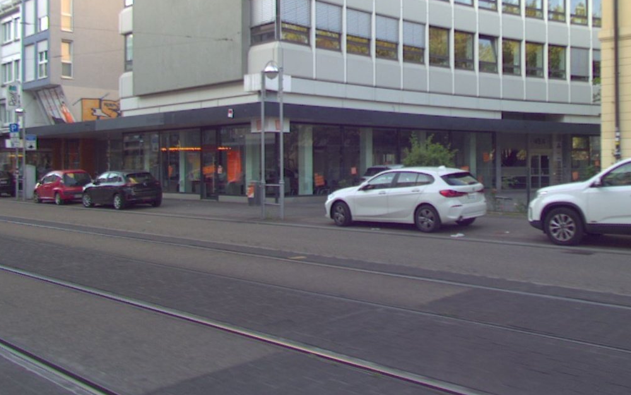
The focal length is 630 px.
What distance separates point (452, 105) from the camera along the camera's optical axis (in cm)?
3064

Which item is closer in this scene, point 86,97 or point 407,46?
point 407,46

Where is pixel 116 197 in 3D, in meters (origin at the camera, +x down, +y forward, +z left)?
(-0.04, 24.08, 7.36)

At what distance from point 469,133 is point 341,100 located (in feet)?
28.7

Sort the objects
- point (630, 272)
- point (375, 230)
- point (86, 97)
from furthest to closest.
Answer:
point (86, 97)
point (375, 230)
point (630, 272)

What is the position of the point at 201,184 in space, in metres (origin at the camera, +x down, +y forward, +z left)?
(-0.70, 33.60, 5.91)

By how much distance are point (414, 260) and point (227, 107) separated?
14.5 m

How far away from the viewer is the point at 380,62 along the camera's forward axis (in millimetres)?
27774

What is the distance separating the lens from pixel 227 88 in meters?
26.3

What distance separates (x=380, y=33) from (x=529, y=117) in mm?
12694

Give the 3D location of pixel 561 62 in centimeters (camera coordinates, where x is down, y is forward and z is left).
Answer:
(-751, 3498, -1422)

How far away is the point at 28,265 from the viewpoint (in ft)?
31.4

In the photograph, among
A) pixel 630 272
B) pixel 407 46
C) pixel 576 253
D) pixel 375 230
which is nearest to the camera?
pixel 630 272

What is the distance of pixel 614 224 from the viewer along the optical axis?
1108 centimetres

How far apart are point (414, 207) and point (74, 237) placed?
7262 mm

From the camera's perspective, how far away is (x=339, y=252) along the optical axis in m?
11.4

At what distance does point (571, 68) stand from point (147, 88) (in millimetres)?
23211

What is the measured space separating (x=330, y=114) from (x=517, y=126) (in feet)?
39.0

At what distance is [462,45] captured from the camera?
3423 centimetres

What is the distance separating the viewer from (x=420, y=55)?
97.0ft

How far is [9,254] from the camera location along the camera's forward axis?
1080cm

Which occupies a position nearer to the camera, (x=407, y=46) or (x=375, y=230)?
(x=375, y=230)
